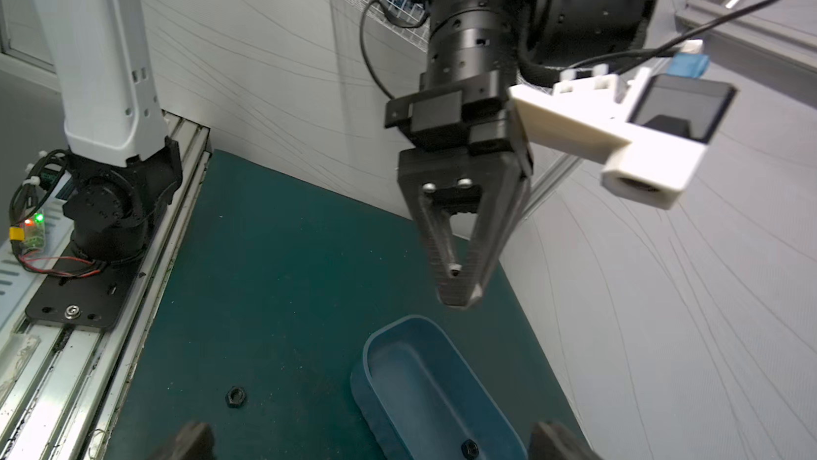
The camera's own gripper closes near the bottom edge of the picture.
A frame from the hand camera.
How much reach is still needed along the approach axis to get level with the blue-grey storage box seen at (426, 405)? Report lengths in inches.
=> Around 11.4 in
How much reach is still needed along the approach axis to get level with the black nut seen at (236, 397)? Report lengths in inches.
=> Around 7.9 in
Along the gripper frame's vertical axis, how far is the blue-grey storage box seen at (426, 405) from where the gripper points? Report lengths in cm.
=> 32.3 cm down
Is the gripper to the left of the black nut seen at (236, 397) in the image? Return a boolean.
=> False
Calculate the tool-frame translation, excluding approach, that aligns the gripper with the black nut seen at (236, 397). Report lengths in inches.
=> 5.8 in left, then 8.3 in down
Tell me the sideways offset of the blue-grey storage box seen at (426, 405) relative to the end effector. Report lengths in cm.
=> 9.0 cm right
